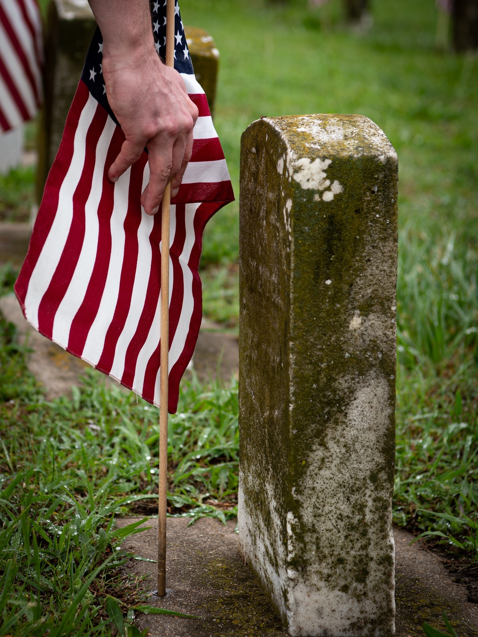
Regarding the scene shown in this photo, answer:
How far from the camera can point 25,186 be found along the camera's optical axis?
5.11m

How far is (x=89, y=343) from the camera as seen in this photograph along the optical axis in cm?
165

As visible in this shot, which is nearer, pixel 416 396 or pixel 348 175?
pixel 348 175

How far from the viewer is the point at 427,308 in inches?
124

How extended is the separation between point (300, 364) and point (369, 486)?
0.34 metres

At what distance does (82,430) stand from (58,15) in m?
2.46

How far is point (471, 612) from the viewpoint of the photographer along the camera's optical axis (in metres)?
1.54

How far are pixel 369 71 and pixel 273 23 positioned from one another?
17.3 feet

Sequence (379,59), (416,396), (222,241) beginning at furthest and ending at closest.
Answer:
(379,59) → (222,241) → (416,396)

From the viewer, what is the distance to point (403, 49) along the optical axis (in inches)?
483

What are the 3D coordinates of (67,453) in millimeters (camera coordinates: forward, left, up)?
(2203, 637, -502)

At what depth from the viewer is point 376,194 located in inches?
51.1

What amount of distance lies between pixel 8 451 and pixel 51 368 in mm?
676

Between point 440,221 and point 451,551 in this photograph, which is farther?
point 440,221

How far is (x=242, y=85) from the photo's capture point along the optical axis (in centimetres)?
799

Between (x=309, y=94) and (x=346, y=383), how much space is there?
704cm

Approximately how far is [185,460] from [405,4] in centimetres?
2754

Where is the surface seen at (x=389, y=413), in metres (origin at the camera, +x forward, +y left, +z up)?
(1.36, -0.35, -0.22)

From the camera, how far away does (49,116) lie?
3768mm

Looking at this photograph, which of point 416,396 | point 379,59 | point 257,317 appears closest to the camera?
point 257,317

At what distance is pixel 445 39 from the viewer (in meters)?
16.5

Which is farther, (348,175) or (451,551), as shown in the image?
(451,551)

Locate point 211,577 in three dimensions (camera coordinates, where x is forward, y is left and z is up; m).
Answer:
(1.60, 0.07, -0.70)
